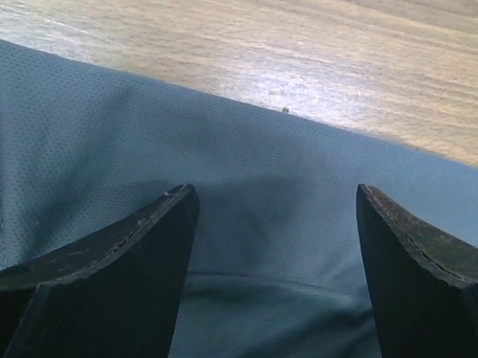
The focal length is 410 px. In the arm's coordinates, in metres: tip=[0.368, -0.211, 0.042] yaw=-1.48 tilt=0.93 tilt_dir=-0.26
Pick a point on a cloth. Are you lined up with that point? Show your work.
Cloth: pixel (75, 143)
Going straight down, the gripper lands at: (255, 186)
Error right in the picture ≈ -0.065 m
Error up in the picture ≈ 0.019 m
Picture right, in the arm's axes = (cos(yaw), sin(yaw)) = (cos(-1.48), sin(-1.48)) = (0.091, -0.996)
Picture up, in the arm's axes = (-sin(yaw), cos(yaw)) = (0.996, 0.091)
Move = error right × picture right + error up × picture up = -0.065 × (0.091, -0.996) + 0.019 × (0.996, 0.091) = (0.013, 0.066) m
Goal = tip + move = (0.368, -0.211) + (0.013, 0.066) = (0.381, -0.145) m
Length of the move = √(0.013² + 0.066²) = 0.067 m
Lined up (within 0.02 m)? 0.067 ≥ 0.02, so no
